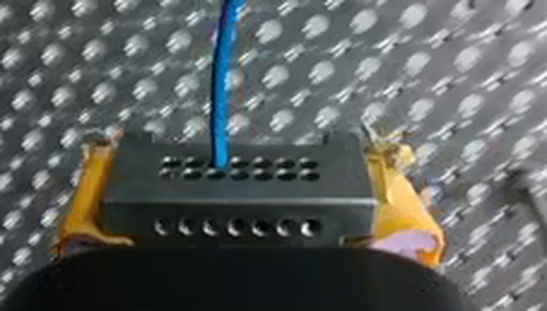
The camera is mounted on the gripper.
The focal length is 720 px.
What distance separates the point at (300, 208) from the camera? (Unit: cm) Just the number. 12.1
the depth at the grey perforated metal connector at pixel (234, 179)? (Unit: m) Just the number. 0.127
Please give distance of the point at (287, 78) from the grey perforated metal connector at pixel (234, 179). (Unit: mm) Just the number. 189
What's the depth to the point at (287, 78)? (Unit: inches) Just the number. 12.3
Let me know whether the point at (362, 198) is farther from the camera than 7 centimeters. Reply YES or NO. YES.
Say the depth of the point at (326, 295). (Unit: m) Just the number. 0.083
